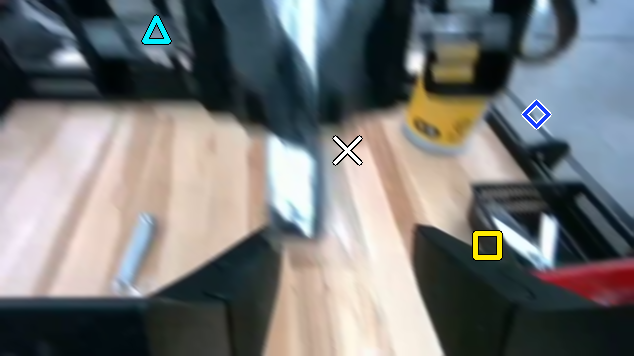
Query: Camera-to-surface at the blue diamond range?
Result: 2.23m
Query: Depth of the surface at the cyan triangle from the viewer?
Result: 0.13m
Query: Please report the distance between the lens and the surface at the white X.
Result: 0.47m
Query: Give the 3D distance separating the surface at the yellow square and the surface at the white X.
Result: 0.22m
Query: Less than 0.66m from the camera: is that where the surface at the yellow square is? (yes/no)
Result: yes
